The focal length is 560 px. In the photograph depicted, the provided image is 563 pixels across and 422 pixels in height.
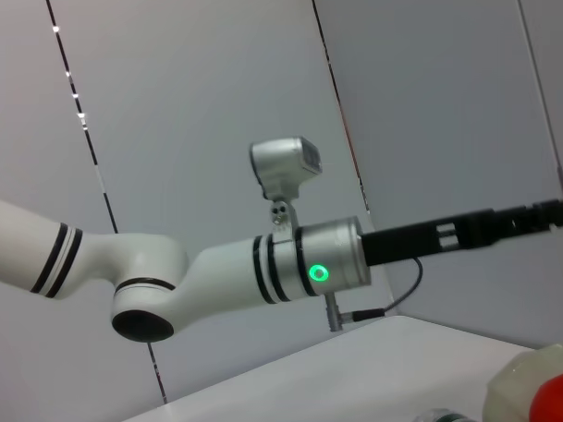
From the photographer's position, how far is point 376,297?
0.961 meters

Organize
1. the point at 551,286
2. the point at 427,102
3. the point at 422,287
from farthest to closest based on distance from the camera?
the point at 422,287, the point at 427,102, the point at 551,286

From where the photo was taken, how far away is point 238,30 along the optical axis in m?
0.910

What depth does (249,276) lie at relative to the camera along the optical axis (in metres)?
0.461

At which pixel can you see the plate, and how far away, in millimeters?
(517, 392), 487 millimeters

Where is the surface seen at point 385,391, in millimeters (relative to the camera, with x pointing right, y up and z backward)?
(123, -214, -666)

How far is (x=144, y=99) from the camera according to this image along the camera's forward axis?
0.859 m

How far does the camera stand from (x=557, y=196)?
1.909 ft

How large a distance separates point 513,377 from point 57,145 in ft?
2.177

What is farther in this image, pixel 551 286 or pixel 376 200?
pixel 376 200

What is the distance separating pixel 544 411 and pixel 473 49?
0.393 meters

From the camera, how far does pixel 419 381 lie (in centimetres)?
66.7

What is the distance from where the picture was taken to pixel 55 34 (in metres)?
0.826

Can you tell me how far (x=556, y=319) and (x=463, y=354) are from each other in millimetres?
128

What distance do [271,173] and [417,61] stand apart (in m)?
0.379

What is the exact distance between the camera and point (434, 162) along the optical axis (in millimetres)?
756

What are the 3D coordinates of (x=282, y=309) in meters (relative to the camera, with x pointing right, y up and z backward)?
(0.002, -0.161, -0.910)

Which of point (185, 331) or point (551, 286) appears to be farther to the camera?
point (185, 331)
